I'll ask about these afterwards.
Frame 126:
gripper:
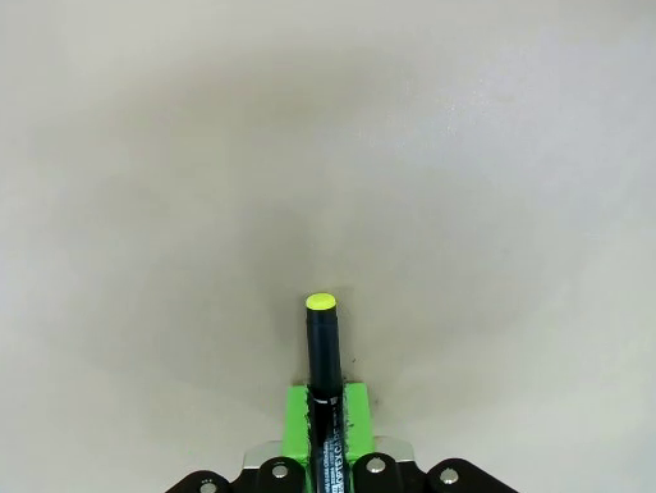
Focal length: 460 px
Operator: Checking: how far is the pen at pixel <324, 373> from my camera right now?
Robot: About 5.5 inches.
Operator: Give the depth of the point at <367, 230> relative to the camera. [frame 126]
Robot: About 5.5 inches.
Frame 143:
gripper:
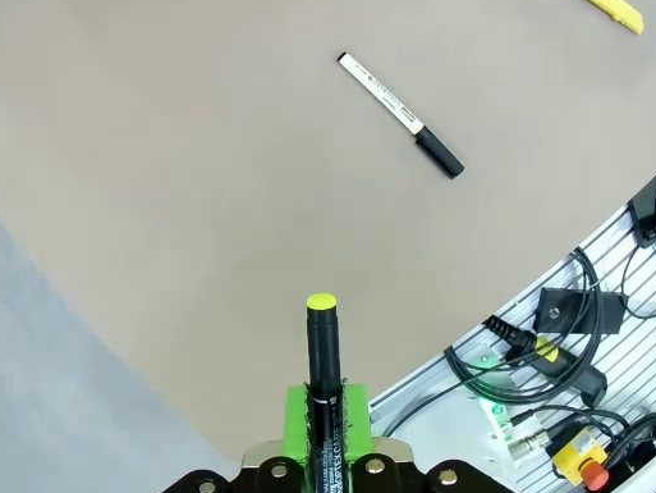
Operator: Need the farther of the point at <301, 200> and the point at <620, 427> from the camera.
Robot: The point at <620, 427>.
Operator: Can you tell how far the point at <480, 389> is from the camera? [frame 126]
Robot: About 6.1 inches.
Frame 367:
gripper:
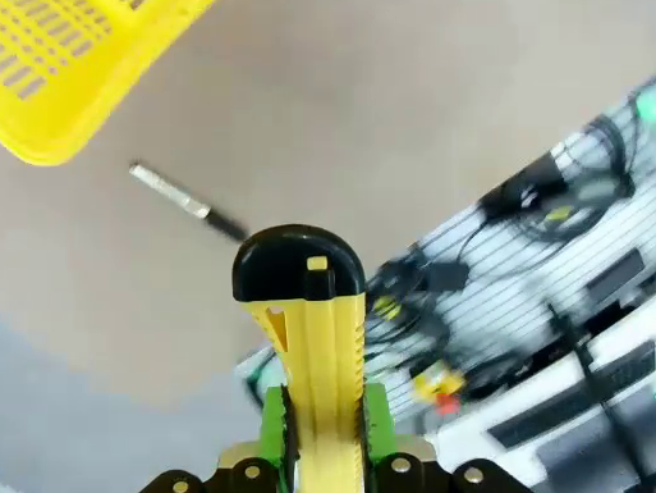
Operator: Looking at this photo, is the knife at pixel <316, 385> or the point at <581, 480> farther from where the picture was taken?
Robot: The point at <581, 480>.
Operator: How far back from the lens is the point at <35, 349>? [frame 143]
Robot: About 51.3 inches.
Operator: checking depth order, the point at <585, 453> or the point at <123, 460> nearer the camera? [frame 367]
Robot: The point at <585, 453>.
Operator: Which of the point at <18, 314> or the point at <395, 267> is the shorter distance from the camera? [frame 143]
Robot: The point at <395, 267>.
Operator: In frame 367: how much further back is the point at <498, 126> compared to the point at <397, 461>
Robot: About 13.0 inches.
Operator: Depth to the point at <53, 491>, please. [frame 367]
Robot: About 86.8 inches.
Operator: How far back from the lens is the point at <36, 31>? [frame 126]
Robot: About 4.8 inches.
